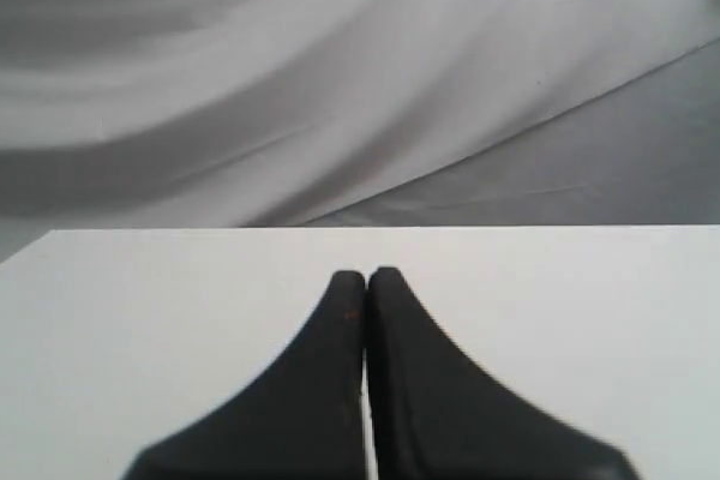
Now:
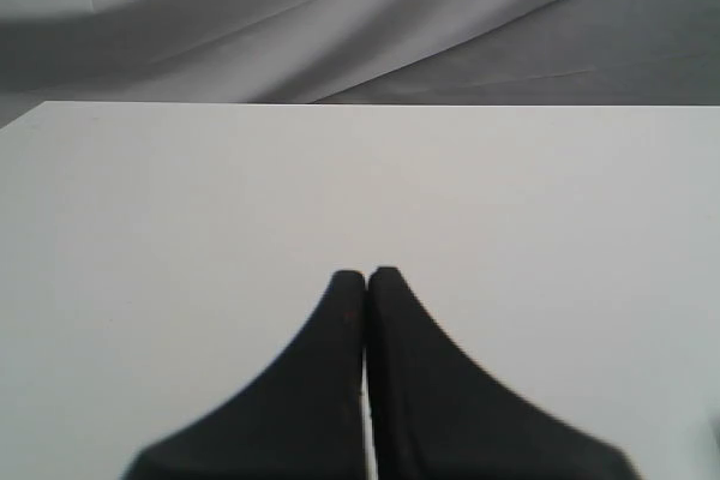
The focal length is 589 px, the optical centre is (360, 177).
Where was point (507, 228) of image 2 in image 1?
[509, 361]
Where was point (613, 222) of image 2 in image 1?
[617, 353]
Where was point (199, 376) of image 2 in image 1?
out of view
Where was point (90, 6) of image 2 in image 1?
[100, 135]
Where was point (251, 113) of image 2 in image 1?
[251, 239]
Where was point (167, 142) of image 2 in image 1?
[167, 271]
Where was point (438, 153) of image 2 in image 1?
[437, 279]
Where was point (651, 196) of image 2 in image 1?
[652, 324]
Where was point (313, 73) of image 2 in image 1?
[313, 193]
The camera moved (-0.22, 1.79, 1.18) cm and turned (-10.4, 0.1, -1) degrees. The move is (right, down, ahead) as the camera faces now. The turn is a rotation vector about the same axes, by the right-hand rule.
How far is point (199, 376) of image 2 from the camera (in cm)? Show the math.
Match in image 1: out of view, so can't triangulate
Estimated depth ≈ 35.2 cm
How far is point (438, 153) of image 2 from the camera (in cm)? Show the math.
Match in image 1: (437, 279)
Lens distortion: small
With the camera's turn undone = (437, 279) rotated by (10.4, -0.1, 1) degrees = (434, 172)
Parallax in y = 172 - 153 = 19 px
Pixels from centre = 172 - 177 = -5 px
Depth = (focal length · move down - pixels from centre · move ahead) / parallax = (589 · 1.79 - (-5) · 1.18) / 19 = (1054.31 - (-5.9)) / 19 = 1060.21 / 19 = 55.8 cm
